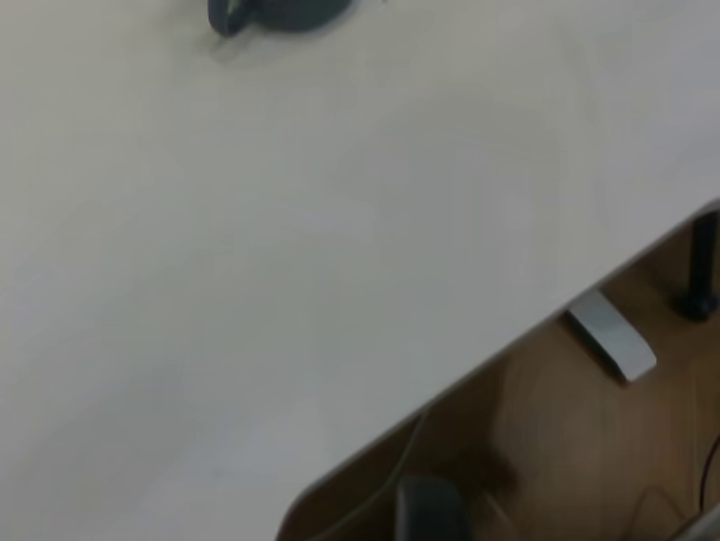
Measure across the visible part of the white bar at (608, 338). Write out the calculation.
Physical span ≈ 7.5 cm
Opposite edges: (593, 353), (628, 321)
Span in pixels = √((628 − 593)² + (353 − 321)²) = 47 px
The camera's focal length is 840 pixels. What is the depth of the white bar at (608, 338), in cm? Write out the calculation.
Distance from the camera = focal length × physical span ÷ span in pixels = 840 × 7.5 ÷ 47 = 134.0 cm
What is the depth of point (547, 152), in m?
0.529
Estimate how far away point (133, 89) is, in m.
0.552
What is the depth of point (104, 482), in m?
0.462
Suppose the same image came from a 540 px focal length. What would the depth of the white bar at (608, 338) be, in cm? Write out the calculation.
Distance from the camera = focal length × physical span ÷ span in pixels = 540 × 7.5 ÷ 47 = 86.2 cm
